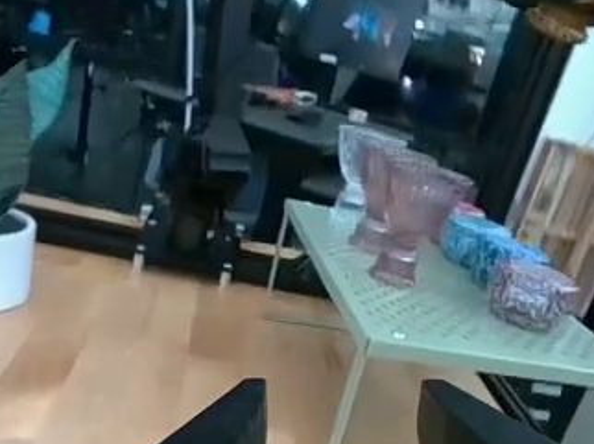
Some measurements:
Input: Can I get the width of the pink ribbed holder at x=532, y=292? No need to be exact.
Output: 6 centimeters
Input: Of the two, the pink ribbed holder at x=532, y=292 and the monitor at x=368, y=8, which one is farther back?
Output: the monitor
